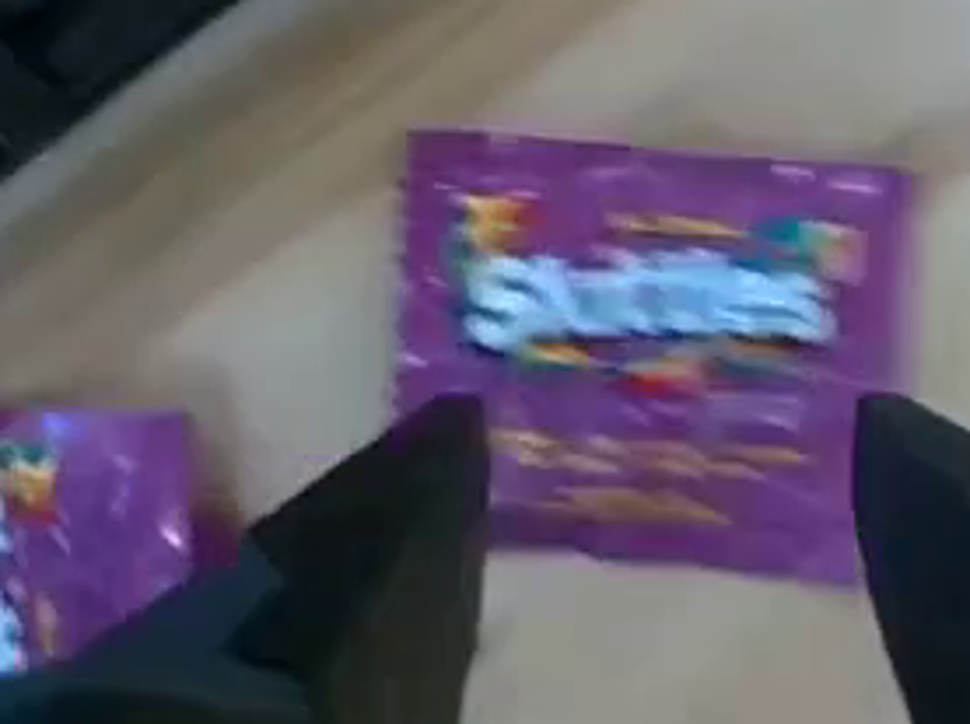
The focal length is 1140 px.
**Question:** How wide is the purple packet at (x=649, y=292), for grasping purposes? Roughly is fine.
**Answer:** 8 cm.

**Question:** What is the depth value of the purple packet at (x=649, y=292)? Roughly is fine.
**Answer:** 19 cm.

